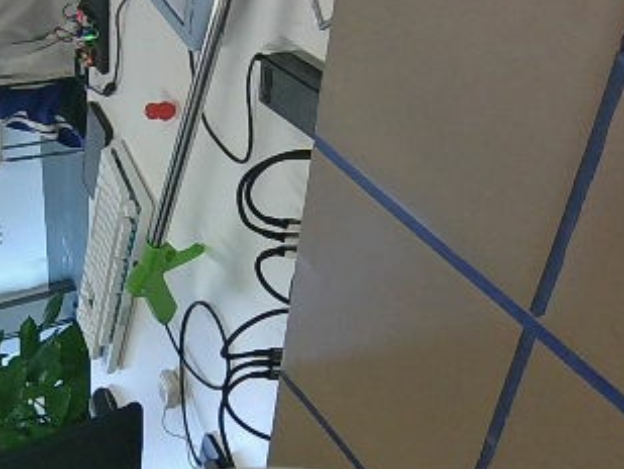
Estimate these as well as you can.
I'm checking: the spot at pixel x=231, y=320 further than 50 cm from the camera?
yes
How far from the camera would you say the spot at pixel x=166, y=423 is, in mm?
That's 1355 mm.
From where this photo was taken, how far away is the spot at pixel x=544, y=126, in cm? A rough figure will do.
That's 53 cm.
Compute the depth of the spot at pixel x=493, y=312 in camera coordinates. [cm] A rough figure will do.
The depth is 60 cm.
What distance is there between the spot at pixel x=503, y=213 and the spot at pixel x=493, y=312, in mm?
Roughly 66 mm in a straight line.
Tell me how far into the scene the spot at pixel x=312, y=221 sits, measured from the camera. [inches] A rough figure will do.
Close to 30 in.
